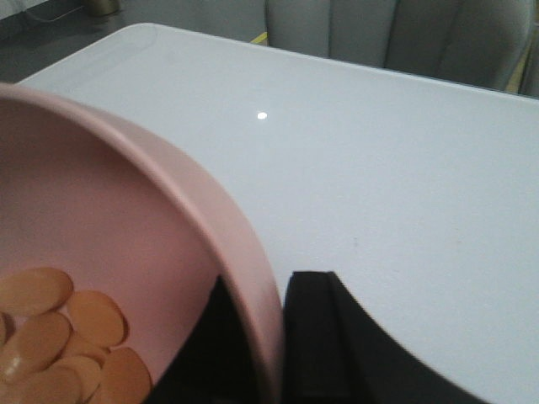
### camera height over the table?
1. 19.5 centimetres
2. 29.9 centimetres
2. 29.9 centimetres

